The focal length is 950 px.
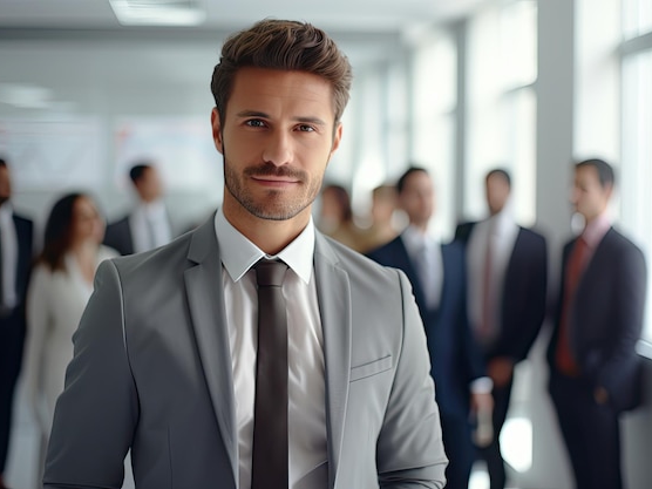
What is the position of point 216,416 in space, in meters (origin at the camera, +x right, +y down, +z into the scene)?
(-0.14, 0.23, 1.25)

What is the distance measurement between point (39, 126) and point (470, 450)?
13.5ft

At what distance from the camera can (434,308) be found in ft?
13.5

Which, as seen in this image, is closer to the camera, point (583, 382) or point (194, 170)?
point (583, 382)

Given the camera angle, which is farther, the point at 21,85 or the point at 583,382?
the point at 21,85

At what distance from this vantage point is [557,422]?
4.40 m

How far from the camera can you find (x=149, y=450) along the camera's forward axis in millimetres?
1280

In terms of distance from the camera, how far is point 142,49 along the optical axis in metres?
7.07

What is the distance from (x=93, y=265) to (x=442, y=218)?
4073 mm

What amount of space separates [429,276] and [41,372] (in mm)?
1844

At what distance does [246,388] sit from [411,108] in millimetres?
6742

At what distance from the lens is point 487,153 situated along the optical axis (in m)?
7.08

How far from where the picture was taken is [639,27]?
482 cm

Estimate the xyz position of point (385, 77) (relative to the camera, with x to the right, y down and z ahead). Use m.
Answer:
(0.46, -1.31, 7.49)

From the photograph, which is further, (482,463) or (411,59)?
(411,59)

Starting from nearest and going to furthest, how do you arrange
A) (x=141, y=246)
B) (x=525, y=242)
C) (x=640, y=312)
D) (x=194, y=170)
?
(x=640, y=312) → (x=525, y=242) → (x=141, y=246) → (x=194, y=170)

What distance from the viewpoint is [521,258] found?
458 cm

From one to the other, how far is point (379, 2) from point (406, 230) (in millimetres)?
3209

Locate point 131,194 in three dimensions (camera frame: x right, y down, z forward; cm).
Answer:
(-140, -36, 688)

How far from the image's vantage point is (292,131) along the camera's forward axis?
132cm

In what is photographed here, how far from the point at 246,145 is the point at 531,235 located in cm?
351

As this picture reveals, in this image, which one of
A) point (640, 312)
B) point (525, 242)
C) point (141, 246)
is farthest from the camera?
point (141, 246)

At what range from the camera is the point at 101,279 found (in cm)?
131
